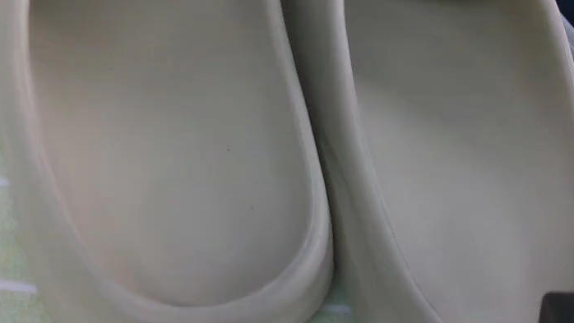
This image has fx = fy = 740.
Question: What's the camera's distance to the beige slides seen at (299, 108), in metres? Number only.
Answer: 0.235

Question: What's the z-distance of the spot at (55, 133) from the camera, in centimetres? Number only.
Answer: 23.8

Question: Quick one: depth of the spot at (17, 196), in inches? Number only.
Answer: 8.8

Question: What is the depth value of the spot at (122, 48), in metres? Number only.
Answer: 0.282

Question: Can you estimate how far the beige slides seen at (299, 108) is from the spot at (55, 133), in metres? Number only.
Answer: 0.075

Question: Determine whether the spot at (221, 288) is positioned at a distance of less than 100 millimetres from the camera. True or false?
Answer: False.

